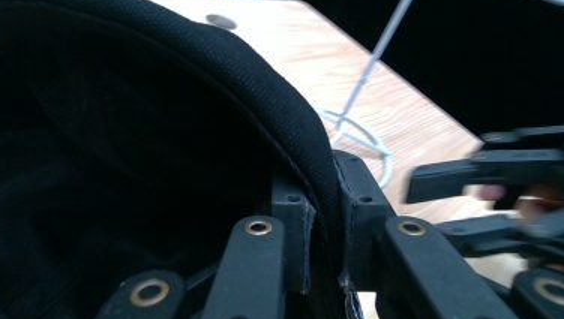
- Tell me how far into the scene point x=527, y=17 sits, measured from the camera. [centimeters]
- It's 89.7cm away.
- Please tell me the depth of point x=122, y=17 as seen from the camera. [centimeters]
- 7.6cm.
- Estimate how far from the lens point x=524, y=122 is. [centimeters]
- Around 99.7cm.
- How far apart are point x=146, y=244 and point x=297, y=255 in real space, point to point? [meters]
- Estimated: 0.144m.
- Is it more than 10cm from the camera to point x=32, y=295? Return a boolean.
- True
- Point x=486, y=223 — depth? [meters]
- The camera is 0.156m from point x=486, y=223.
